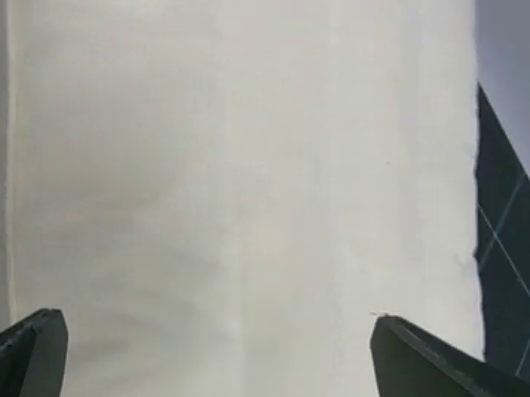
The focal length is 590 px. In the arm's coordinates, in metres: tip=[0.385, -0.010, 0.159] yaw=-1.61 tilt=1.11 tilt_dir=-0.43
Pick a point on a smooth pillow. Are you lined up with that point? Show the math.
Smooth pillow: pixel (232, 168)
Spot straight below the gripper: (99, 327)
Offset right in the image ≈ 0.056 m
Offset up in the image ≈ 0.064 m
Image right, in the arm's axes = (cos(yaw), sin(yaw)) = (cos(-1.61), sin(-1.61)) = (-0.039, -0.999)
Image up, in the arm's axes = (-sin(yaw), cos(yaw)) = (0.999, -0.039)
Move = offset right · image right + offset up · image up = 0.056 · (-0.039, -0.999) + 0.064 · (0.999, -0.039) = (0.062, -0.058) m
New position = tip + move = (0.385, -0.010) + (0.062, -0.058) = (0.447, -0.068) m
Length of the move = √(0.062² + (-0.058)²) = 0.085 m
Lined up (within 0.02 m)? 0.085 ≥ 0.02, so no
